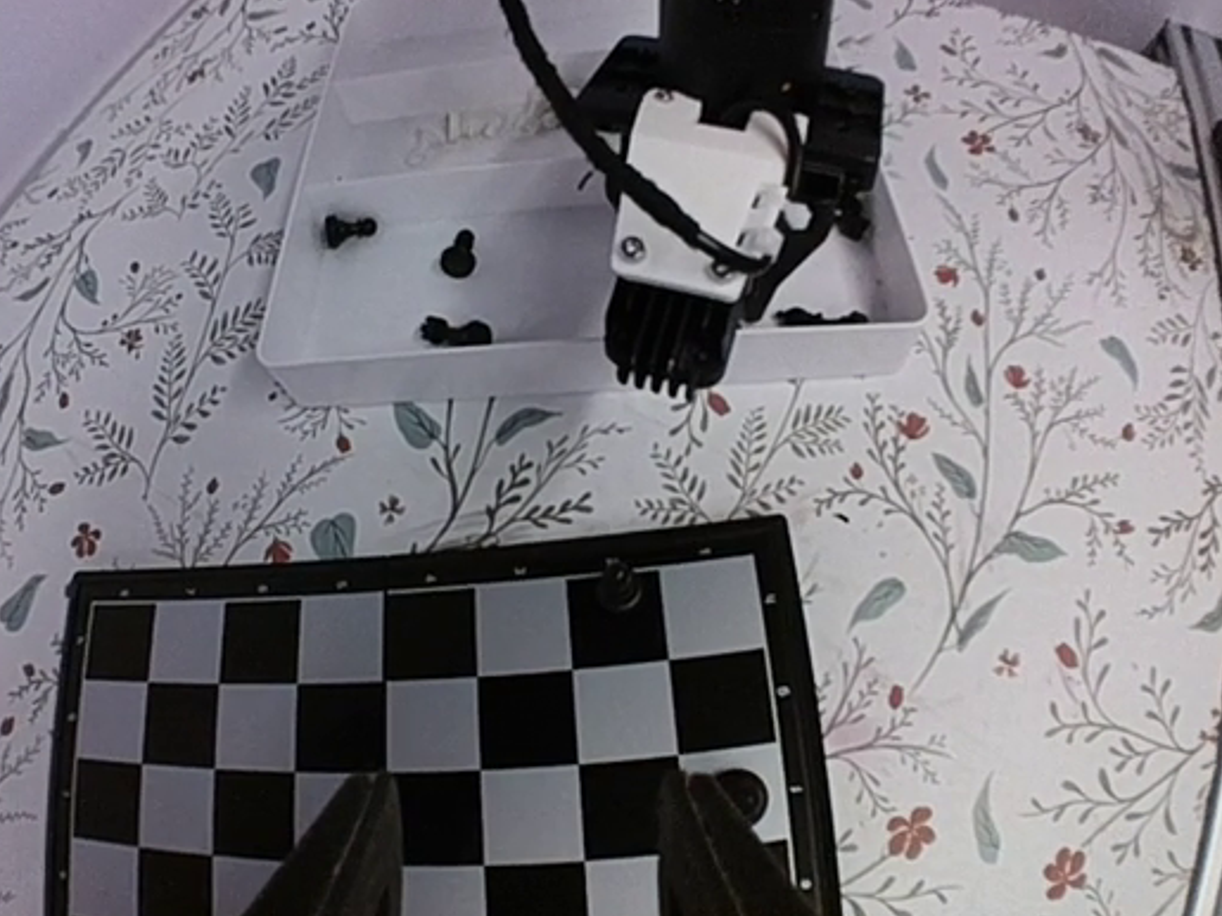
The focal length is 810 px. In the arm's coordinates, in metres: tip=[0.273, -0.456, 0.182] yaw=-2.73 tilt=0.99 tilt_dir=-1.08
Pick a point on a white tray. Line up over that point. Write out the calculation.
White tray: at (435, 143)
Spot straight below the gripper: (596, 824)
Offset right in the image ≈ -0.067 m
Offset up in the image ≈ 0.310 m
Image right, in the arm's axes = (cos(yaw), sin(yaw)) = (cos(-2.73), sin(-2.73)) = (-0.916, -0.400)
Image up, in the arm's axes = (-sin(yaw), cos(yaw)) = (0.400, -0.916)
Move = offset right * image right + offset up * image up = -0.067 * (-0.916, -0.400) + 0.310 * (0.400, -0.916) = (0.185, -0.257) m
New position = tip + move = (0.273, -0.456) + (0.185, -0.257) = (0.458, -0.713) m
Distance to move = sqrt(0.185^2 + (-0.257)^2) = 0.317 m
Lined up already (within 0.02 m)? 0.317 >= 0.02, so no
